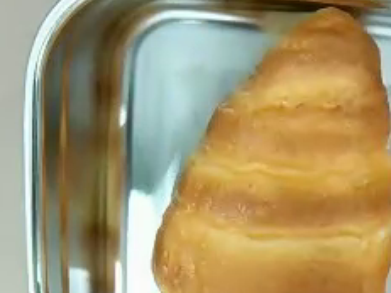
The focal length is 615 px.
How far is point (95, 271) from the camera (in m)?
0.194
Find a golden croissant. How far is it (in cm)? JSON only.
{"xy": [278, 224], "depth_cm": 14.9}
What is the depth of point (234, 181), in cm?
15.0
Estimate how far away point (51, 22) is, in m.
0.129
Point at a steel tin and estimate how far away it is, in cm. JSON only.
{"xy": [75, 88], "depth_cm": 15.6}
